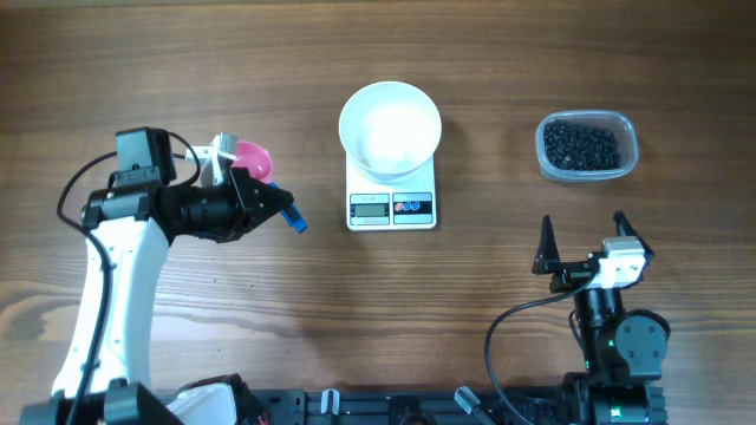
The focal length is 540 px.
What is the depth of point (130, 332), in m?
0.449
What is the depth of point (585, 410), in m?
0.637
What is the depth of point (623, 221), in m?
0.721
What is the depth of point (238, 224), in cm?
69.3
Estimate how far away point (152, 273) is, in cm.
52.1
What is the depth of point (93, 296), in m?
0.465
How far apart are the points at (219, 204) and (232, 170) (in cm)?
4.5
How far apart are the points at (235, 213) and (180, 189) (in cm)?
7.1
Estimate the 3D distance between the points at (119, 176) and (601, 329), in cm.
58.0
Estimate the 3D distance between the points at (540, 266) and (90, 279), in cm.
51.8
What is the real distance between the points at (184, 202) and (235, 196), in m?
0.060
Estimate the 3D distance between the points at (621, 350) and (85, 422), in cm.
52.3
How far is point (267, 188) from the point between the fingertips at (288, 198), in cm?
3.9
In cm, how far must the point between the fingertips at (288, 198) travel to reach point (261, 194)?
3.9
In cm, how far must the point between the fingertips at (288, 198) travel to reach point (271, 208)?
4.6
